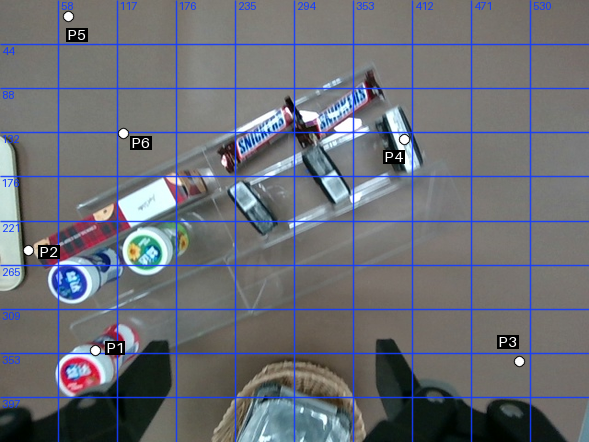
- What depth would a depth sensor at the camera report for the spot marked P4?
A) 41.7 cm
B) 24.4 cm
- A) 41.7 cm
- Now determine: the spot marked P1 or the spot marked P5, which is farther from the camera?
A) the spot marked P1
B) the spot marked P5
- B) the spot marked P5
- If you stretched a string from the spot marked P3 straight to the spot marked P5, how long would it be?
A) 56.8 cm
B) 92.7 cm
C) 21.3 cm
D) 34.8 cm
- B) 92.7 cm
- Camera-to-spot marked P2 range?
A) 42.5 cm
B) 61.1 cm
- B) 61.1 cm
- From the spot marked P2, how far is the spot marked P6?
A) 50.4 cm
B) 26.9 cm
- B) 26.9 cm
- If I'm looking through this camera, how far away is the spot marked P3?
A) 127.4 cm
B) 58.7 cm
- B) 58.7 cm
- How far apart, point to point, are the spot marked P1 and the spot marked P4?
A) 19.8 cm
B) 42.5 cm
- B) 42.5 cm
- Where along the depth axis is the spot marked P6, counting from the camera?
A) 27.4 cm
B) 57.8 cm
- B) 57.8 cm
